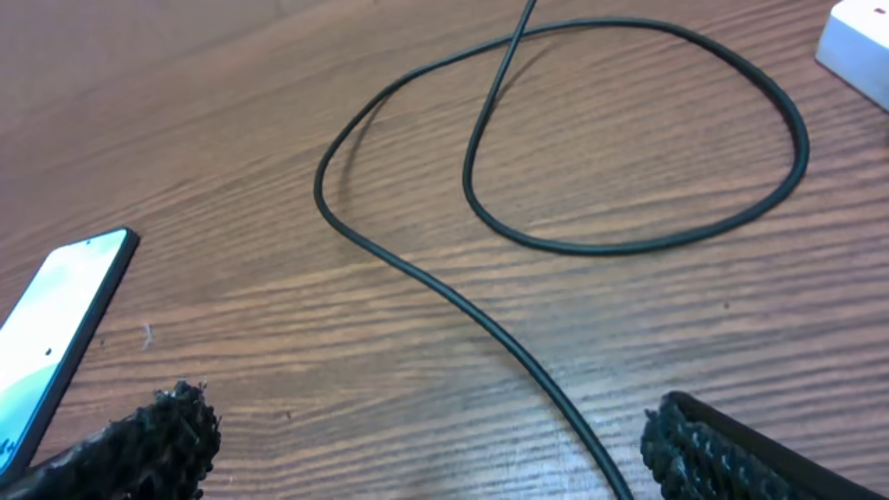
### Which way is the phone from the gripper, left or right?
To reach the phone, the hand has to go left.

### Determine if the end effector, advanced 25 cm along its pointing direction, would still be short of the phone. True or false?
false

